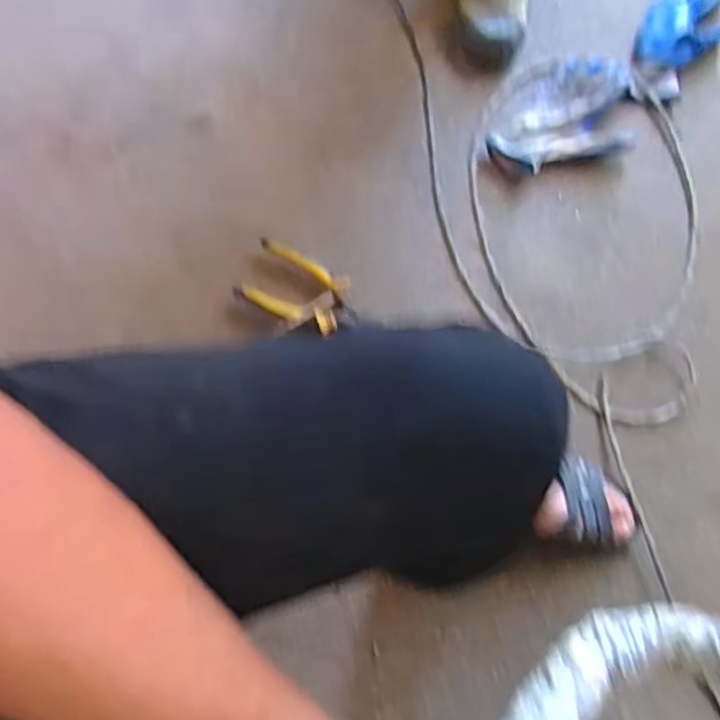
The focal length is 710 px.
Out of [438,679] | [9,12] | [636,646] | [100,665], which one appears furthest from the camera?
[9,12]

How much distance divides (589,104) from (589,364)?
0.343 m

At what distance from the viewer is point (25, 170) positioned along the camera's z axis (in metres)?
0.879

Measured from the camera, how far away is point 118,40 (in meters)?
1.061

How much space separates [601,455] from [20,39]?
97.7 cm

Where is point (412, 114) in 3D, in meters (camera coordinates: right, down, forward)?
(0.068, -0.317, 0.904)

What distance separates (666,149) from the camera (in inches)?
35.16

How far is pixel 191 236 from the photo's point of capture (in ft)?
2.917

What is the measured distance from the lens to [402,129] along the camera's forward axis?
90.0cm

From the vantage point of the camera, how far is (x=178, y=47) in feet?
3.530

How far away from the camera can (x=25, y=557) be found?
0.219 metres

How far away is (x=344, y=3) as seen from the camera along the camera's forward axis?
104.1 cm

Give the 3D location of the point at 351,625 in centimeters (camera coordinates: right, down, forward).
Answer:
(-0.9, 27.2, 73.0)

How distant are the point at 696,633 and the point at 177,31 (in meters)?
1.043

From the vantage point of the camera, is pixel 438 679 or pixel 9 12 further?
pixel 9 12

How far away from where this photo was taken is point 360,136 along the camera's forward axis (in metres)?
0.900

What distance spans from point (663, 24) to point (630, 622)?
2.610 ft

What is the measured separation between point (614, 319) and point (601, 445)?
14.6cm

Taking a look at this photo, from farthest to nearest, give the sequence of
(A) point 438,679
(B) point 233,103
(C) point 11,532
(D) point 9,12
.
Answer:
1. (D) point 9,12
2. (B) point 233,103
3. (A) point 438,679
4. (C) point 11,532

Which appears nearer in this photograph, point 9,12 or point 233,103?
point 233,103

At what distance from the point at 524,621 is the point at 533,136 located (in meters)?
0.581

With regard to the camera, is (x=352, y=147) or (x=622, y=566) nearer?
(x=622, y=566)

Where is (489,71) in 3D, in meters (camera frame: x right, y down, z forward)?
(0.174, -0.389, 0.948)
